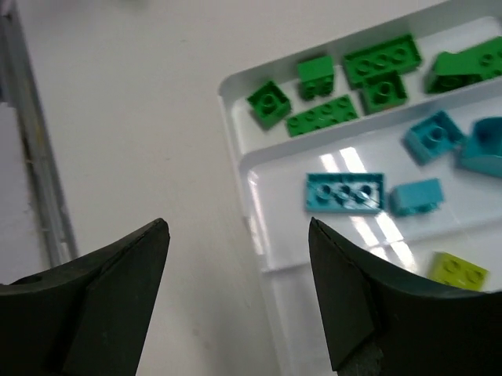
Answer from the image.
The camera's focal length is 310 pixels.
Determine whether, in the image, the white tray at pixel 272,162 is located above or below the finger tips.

above

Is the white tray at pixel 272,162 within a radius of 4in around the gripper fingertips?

no

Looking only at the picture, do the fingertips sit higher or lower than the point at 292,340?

higher

